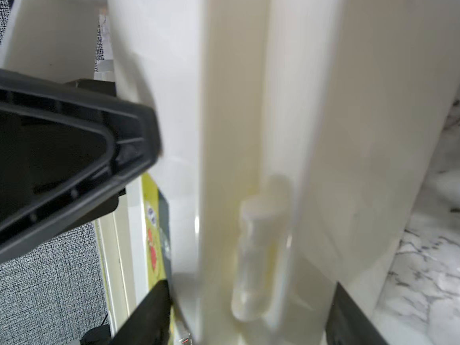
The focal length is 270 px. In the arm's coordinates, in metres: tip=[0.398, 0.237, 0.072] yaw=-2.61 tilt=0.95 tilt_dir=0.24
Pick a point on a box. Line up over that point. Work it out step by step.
Box: at (289, 80)
Where the gripper would land: (252, 300)
Gap right in the picture ≈ 0.025 m
Gap up in the picture ≈ 0.071 m
Picture right, in the arm's axes = (cos(yaw), sin(yaw)) = (cos(-2.61), sin(-2.61)) = (-0.862, -0.507)
Picture up, in the arm's axes = (-sin(yaw), cos(yaw)) = (0.507, -0.862)
Move = gap right × picture right + gap up × picture up = 0.025 × (-0.862, -0.507) + 0.071 × (0.507, -0.862) = (0.014, -0.074) m
Target = tip + move = (0.398, 0.237) + (0.014, -0.074) = (0.412, 0.163) m
Distance to move = √(0.014² + (-0.074)²) = 0.075 m
Lined up to begin with (within 0.02 m)? 0.075 ≥ 0.02, so no
